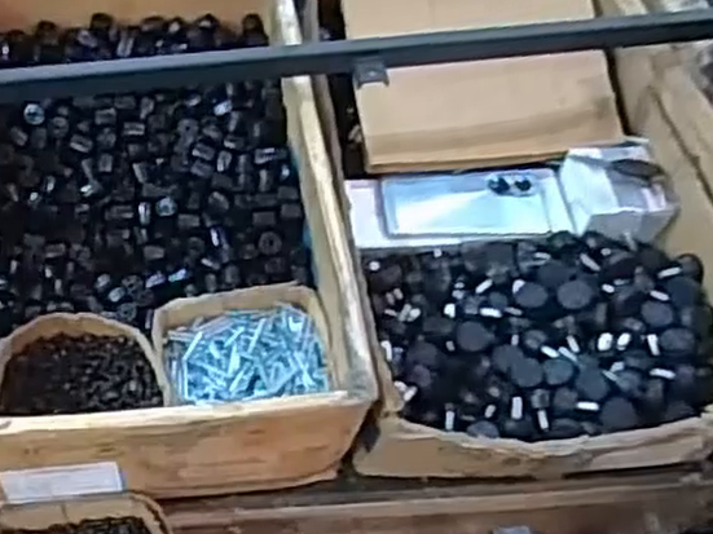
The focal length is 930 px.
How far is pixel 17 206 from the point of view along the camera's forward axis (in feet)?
2.979

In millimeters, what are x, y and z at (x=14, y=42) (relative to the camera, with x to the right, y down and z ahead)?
(-366, -244, 960)

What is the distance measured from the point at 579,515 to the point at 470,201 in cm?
32.7

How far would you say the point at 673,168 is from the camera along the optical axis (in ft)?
3.262

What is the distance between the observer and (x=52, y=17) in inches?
38.22

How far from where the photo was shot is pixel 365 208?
96.1cm

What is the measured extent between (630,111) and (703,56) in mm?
87

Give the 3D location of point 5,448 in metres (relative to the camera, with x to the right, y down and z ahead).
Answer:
(-0.271, 0.141, 0.684)

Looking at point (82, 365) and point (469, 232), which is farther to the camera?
point (469, 232)

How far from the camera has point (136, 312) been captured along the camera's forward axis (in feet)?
2.878

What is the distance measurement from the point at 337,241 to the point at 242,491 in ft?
0.803

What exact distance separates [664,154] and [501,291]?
23.8 cm

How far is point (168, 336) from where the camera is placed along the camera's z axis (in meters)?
0.866

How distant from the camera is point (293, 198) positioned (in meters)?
0.941

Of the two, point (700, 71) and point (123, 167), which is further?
point (700, 71)

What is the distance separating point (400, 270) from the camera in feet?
2.945

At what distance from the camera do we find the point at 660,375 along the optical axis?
866 mm

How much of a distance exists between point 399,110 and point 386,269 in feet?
0.554

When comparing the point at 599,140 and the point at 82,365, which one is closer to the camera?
the point at 82,365

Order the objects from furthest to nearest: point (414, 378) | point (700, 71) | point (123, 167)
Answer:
point (700, 71) → point (123, 167) → point (414, 378)

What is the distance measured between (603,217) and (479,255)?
12.5 centimetres

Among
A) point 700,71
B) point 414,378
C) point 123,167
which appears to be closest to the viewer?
point 414,378

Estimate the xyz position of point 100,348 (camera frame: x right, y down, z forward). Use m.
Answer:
(-0.237, 0.076, 0.839)
